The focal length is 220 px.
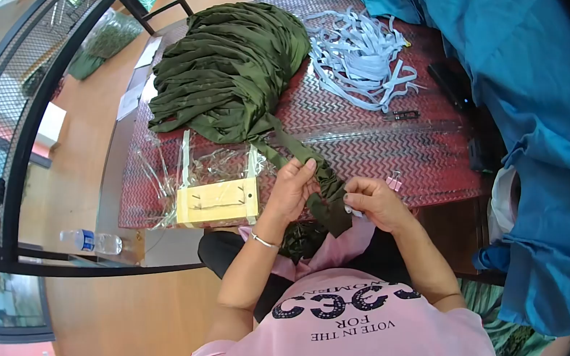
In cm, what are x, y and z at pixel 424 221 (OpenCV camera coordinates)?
(57.0, 17.1, 76.8)

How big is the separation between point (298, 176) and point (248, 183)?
144 millimetres

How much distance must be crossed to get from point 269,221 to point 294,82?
1.201ft

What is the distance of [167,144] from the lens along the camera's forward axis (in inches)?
22.21

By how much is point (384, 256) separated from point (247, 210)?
1.274 ft

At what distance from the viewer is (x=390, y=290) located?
0.275 metres

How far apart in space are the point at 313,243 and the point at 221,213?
0.915ft

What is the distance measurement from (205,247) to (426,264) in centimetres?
51.2

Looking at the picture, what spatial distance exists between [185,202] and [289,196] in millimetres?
267

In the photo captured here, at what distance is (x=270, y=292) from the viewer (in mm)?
577

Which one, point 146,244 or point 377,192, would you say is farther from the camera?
point 146,244

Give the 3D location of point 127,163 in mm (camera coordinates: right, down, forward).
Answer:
(-493, -49, 578)

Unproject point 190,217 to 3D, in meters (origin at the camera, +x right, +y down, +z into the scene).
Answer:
(-0.210, 0.088, 0.464)

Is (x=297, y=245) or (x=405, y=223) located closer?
(x=405, y=223)

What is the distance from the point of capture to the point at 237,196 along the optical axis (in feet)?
1.506

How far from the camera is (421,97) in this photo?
463 mm

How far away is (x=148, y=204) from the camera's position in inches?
20.53

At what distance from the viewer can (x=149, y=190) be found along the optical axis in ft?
1.750

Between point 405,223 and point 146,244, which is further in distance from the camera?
point 146,244

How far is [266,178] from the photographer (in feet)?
1.573

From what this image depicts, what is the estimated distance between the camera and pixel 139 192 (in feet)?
1.775
